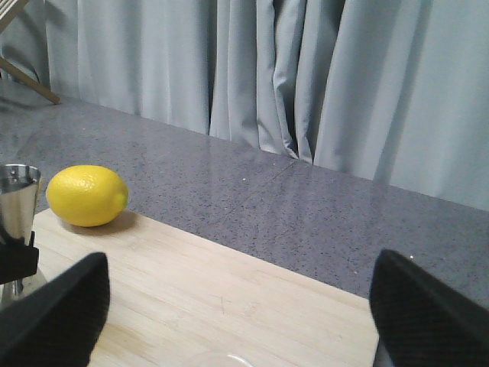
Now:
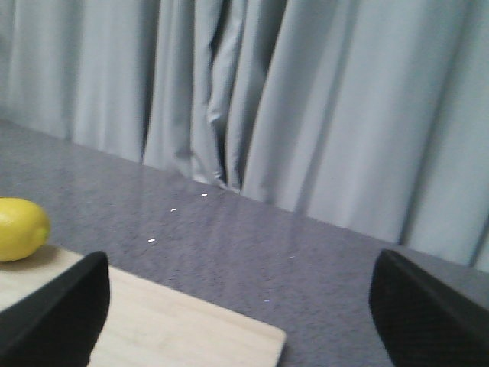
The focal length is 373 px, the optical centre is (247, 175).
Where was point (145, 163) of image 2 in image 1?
[212, 134]
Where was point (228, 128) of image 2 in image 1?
[297, 92]
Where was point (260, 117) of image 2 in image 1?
[335, 76]
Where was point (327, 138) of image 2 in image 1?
[412, 96]
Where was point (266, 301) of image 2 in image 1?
[355, 273]
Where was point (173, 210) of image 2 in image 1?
[244, 180]
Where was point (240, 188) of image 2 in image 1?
[312, 157]
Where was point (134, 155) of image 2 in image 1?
[201, 127]
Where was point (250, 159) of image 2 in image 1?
[323, 124]
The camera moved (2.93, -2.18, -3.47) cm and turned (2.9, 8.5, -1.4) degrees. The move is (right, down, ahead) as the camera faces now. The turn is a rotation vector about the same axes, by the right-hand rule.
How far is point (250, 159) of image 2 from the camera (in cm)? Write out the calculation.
Same point in image 1: (323, 124)
Lens distortion: small
Corrected for the turn = (323, 124) rotated by (-2.9, -8.5, 1.4) degrees = (267, 145)
Disparity in x = 267 − 250 = 17 px
Pixels from centre = 267 − 247 = 20 px
Depth = (focal length × move right − pixels from centre × move ahead) / disparity = (373 × 2.93 − 20 × (-3.47)) / 17 = (1092.89 − (-69.4)) / 17 = 1162.29 / 17 = 68.4 cm
